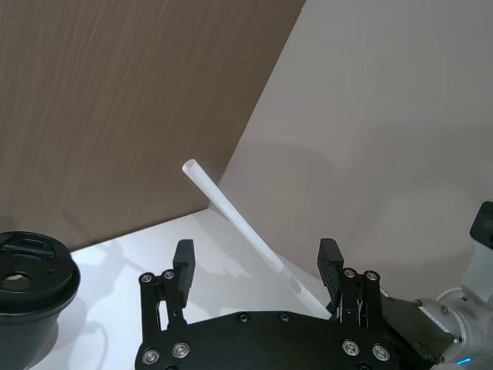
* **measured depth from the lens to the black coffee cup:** 24 cm.
